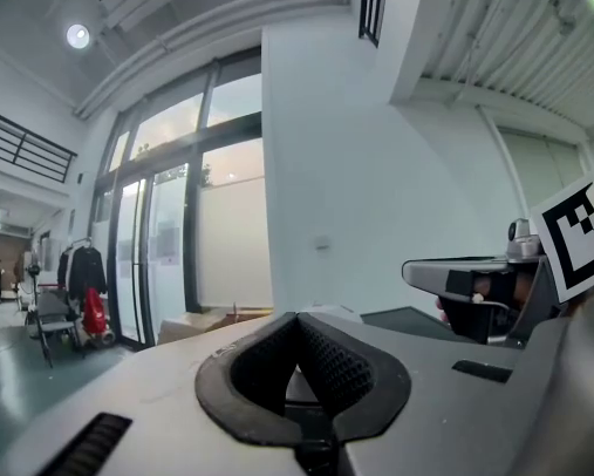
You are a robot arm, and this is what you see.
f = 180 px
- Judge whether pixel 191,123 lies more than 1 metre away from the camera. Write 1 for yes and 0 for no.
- 1
